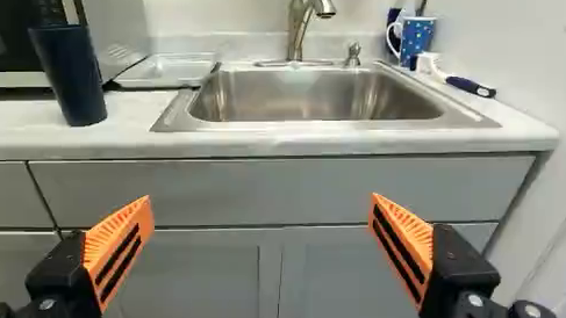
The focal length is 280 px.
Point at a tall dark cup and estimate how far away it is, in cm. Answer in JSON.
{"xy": [65, 53], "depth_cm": 45.5}
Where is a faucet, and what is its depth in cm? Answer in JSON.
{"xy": [319, 5], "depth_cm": 67.0}
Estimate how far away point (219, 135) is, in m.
0.487
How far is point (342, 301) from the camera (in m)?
0.644
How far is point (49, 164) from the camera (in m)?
0.478
